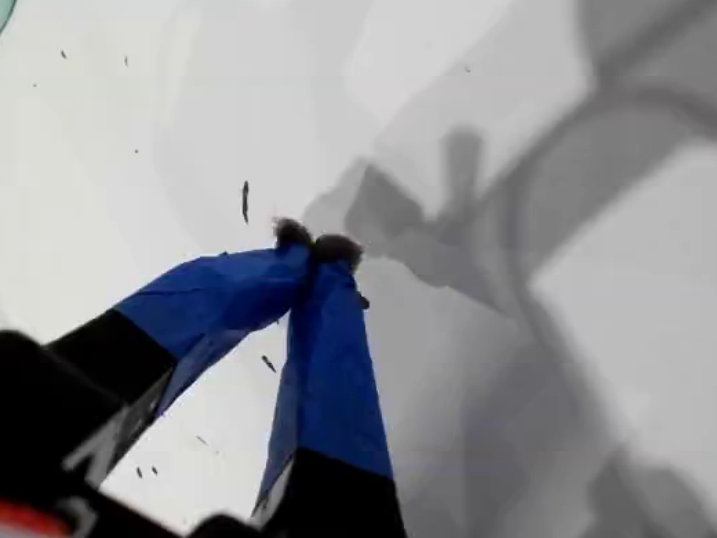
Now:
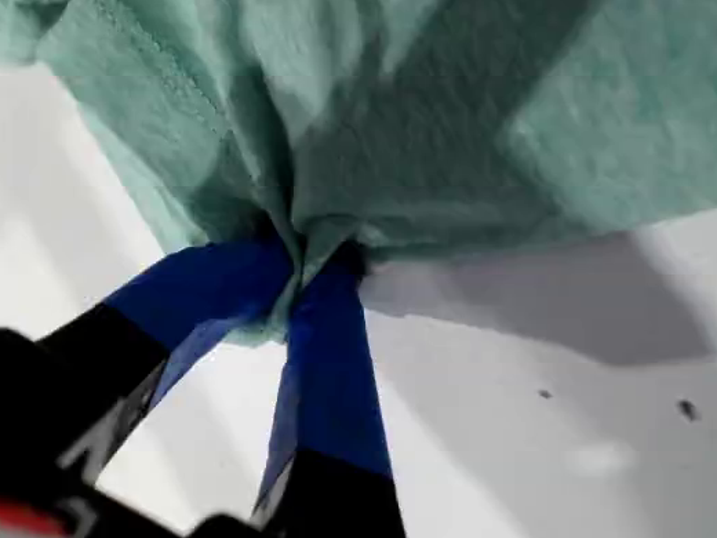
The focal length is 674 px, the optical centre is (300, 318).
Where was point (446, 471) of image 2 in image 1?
[42, 180]
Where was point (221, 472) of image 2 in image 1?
out of view
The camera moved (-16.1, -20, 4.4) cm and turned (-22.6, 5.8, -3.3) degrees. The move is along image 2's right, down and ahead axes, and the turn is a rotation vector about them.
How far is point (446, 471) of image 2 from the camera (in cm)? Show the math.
Match in image 1: (42, 180)
Lens distortion: small
With the camera's turn undone = (42, 180) rotated by (22.6, -5.8, 3.3) degrees = (-82, -179)
Parallax in y = -179 - 471 = -650 px
Pixels from centre = -179 - 318 = -497 px
Depth = (focal length × move down - pixels from centre × move ahead) / parallax = (674 × (-20) - (-497) × 4.4) / (-650) = (-13480 - (-2186.8)) / (-650) = -11293.2 / (-650) = 17.4 cm
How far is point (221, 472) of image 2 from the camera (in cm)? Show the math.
Match in image 1: out of view, so can't triangulate
Estimated depth ≈ 23.9 cm
